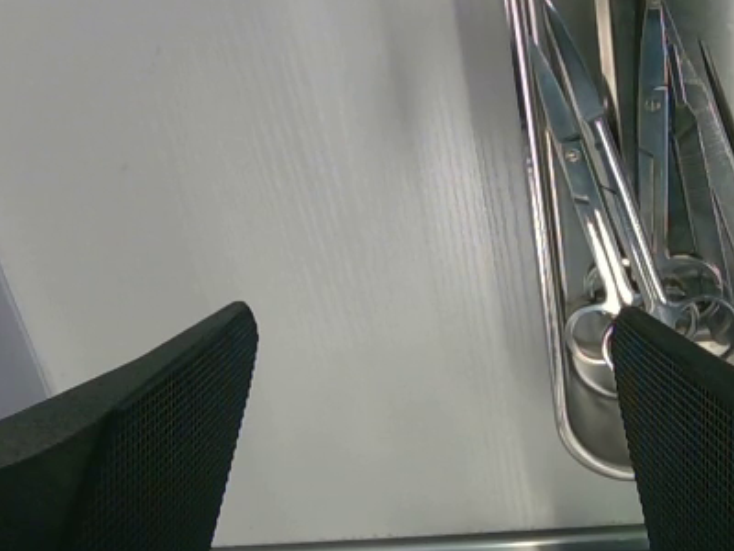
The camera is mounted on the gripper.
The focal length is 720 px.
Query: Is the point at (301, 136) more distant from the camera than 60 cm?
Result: No.
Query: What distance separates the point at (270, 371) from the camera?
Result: 33.7 cm.
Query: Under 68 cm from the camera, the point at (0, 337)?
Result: Yes.
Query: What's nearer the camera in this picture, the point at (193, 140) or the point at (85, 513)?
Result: The point at (85, 513).
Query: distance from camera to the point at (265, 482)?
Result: 36.4 cm.
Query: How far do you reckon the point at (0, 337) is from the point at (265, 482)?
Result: 14.4 cm.
